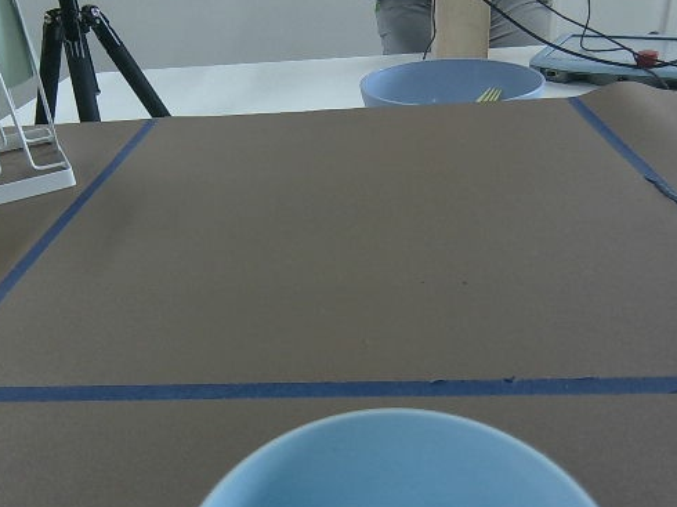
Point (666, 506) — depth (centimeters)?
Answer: 21.6 cm
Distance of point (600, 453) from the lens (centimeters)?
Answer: 23.7 cm
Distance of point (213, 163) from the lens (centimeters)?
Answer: 51.5 cm
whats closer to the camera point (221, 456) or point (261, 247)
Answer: Point (221, 456)
